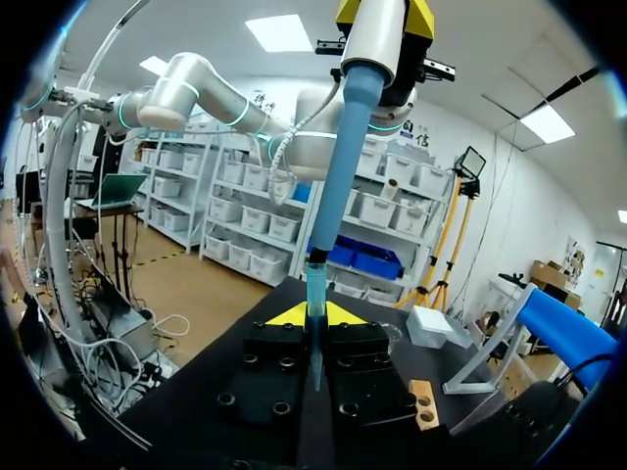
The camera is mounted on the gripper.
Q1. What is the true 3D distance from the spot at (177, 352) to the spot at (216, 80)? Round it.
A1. around 4 ft

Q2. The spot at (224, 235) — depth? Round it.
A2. around 8 ft

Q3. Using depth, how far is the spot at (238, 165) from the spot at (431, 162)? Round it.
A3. around 7 ft

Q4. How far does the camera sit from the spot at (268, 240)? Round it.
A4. around 7 ft

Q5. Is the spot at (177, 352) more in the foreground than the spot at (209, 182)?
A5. yes

